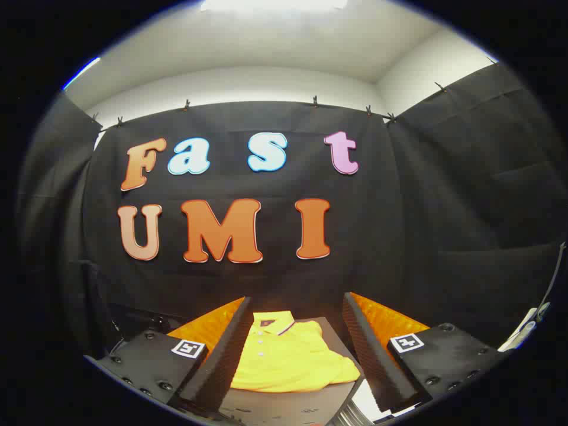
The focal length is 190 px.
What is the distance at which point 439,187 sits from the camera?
78.6 centimetres

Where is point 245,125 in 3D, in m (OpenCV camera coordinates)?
(-0.233, -0.594, 1.032)

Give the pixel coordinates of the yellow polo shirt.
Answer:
(291,361)

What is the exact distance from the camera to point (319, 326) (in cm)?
42.9

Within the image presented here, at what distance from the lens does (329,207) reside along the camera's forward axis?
3.070ft

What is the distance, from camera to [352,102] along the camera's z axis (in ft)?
4.190

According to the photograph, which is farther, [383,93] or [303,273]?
[383,93]

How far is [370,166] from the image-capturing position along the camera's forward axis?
3.377 feet

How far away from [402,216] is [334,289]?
24.40 inches

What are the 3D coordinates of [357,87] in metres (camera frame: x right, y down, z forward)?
(0.656, -1.368, 1.349)

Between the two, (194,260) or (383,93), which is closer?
(194,260)

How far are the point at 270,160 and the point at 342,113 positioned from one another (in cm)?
68.1

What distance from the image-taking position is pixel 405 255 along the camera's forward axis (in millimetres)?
937

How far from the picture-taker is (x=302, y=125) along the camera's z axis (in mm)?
1062

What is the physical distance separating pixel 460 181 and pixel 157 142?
174.7 cm

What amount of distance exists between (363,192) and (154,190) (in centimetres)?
113.8

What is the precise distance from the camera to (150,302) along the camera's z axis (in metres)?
0.735
